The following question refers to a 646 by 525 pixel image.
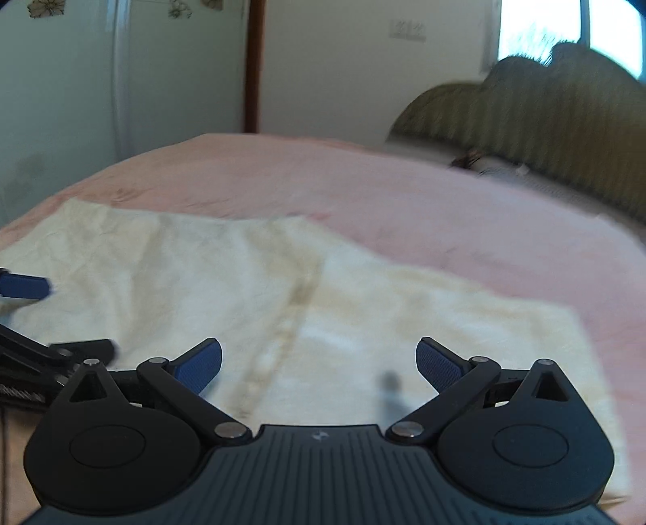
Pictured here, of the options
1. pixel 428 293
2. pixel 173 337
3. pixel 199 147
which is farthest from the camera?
pixel 199 147

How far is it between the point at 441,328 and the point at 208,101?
4.667ft

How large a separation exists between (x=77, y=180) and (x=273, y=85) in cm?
115.7

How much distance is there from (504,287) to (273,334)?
0.753ft

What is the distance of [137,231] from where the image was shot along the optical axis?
0.902 ft

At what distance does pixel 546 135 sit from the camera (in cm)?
100.6

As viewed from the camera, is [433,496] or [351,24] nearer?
[433,496]

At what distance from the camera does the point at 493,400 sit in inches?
3.13

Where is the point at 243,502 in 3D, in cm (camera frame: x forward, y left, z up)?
(3.8, 1.3, -3.7)

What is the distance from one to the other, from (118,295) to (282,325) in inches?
5.41

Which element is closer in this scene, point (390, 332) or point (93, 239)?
point (390, 332)

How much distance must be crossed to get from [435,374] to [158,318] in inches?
7.28

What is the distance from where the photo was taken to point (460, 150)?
1.25 metres

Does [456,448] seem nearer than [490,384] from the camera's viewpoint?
Yes

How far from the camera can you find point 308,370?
0.18 metres

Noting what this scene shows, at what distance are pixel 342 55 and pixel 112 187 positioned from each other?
1352 mm

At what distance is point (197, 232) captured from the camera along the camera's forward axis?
0.904ft

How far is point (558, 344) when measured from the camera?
0.651ft

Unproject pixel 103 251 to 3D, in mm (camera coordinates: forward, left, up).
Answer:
(243, 222, 25)

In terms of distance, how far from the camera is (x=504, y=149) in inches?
44.82

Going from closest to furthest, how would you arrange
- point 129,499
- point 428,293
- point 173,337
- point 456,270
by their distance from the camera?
point 129,499 < point 173,337 < point 428,293 < point 456,270

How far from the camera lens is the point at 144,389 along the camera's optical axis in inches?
3.01

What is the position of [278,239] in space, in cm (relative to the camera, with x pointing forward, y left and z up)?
(27.8, 4.2, 3.5)
